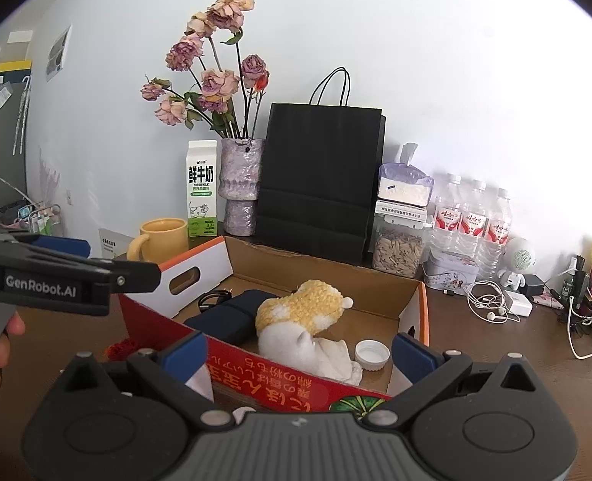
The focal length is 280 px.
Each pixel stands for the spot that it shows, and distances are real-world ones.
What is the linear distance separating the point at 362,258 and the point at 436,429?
21.44 inches

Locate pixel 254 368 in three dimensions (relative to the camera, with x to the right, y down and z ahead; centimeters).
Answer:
(-3.5, 10.4, 21.4)

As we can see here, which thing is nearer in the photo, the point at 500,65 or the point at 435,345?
the point at 435,345

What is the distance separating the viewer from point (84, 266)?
0.346ft

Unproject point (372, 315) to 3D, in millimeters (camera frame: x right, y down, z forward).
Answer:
(114, 110, 399)

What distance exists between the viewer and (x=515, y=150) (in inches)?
18.68

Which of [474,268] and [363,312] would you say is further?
[474,268]

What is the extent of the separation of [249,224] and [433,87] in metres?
0.546

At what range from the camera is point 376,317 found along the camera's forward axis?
1.293ft

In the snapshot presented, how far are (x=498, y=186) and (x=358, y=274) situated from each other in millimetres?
422

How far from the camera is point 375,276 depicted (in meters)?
0.386

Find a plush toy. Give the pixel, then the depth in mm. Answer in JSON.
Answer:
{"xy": [300, 320], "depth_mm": 284}

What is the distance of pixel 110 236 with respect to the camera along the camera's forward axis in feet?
3.660

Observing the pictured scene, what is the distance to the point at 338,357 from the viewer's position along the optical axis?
11.55 inches

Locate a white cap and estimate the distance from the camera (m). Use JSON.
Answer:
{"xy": [371, 355], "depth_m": 0.295}

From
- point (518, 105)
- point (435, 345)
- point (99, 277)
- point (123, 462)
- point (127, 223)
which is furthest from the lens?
point (127, 223)

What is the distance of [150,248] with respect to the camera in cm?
45.9

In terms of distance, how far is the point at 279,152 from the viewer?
1.956 feet

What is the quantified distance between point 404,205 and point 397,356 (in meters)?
0.422
